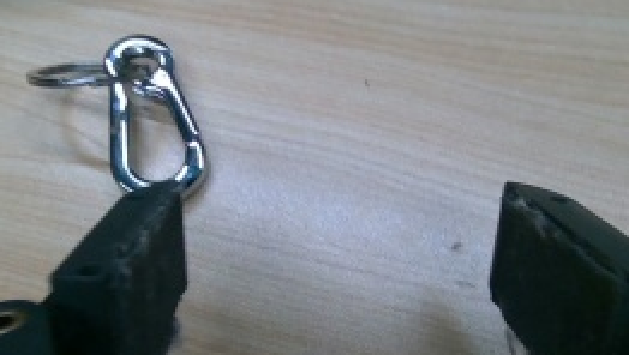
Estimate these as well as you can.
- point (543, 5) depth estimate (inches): 6.4
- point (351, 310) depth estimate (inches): 4.5
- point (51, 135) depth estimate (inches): 5.3
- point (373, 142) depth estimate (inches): 5.3
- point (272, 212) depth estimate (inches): 4.9
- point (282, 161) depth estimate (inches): 5.2
